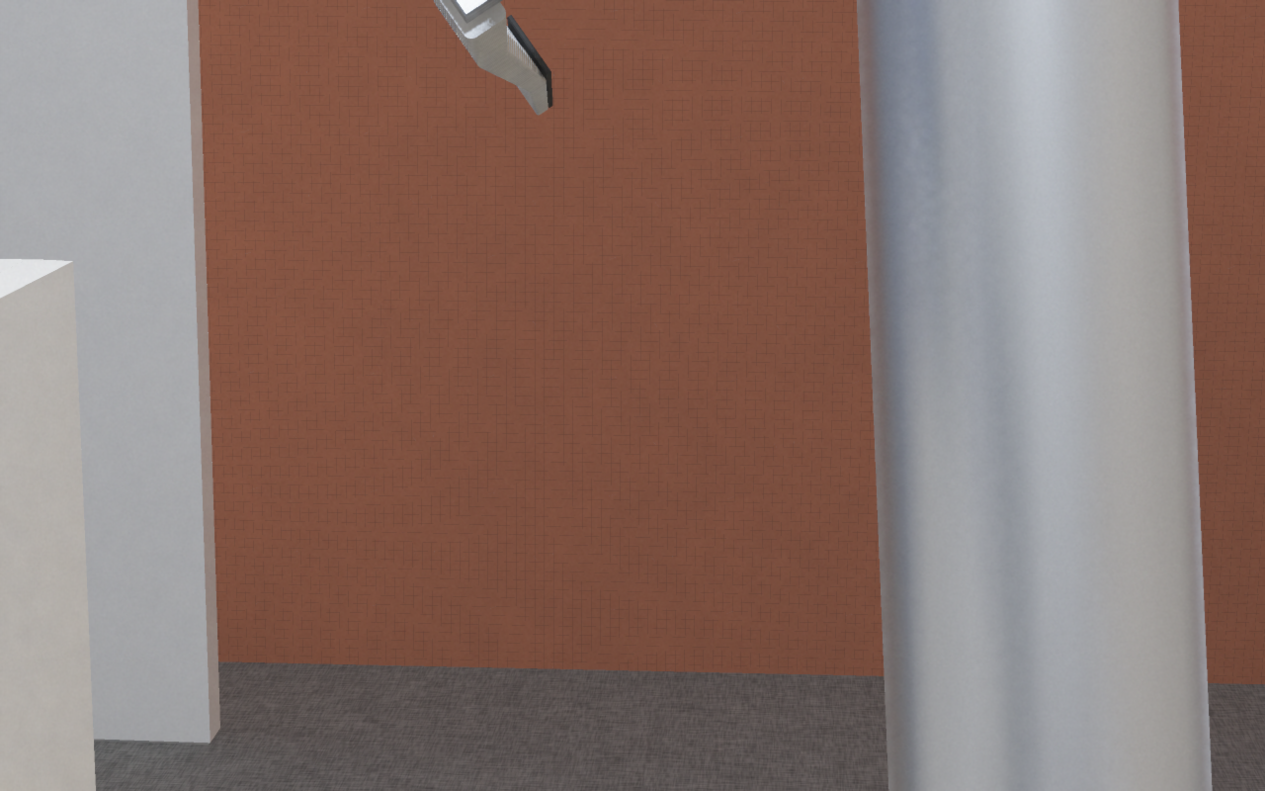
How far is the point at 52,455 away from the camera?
38.8 centimetres

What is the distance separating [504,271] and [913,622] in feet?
8.90

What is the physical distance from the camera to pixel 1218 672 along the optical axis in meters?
3.15

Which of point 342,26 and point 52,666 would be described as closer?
point 52,666

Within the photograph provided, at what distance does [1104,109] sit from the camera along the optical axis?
365mm

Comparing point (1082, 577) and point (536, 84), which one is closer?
point (1082, 577)

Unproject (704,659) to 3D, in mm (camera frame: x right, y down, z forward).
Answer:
(95, 350, 3174)

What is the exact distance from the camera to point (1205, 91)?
2986 mm

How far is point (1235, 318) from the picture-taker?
3046 mm

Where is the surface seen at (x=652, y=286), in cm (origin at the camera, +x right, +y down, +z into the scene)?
(2.6, -14.0, 306.9)

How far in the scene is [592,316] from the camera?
308.1cm

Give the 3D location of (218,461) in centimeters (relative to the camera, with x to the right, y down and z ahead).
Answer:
(-54.3, 8.6, 314.4)

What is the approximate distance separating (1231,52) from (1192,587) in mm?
2719

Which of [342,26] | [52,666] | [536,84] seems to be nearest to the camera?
[52,666]

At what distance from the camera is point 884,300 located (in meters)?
0.38

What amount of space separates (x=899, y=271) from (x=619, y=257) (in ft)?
8.83

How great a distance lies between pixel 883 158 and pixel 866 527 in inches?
108.91

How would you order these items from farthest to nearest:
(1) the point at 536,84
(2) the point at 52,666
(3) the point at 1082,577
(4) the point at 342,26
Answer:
(4) the point at 342,26, (1) the point at 536,84, (2) the point at 52,666, (3) the point at 1082,577

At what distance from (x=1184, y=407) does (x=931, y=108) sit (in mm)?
62

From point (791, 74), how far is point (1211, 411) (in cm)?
69.2

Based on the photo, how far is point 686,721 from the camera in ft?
9.82

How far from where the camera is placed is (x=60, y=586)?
0.39 m
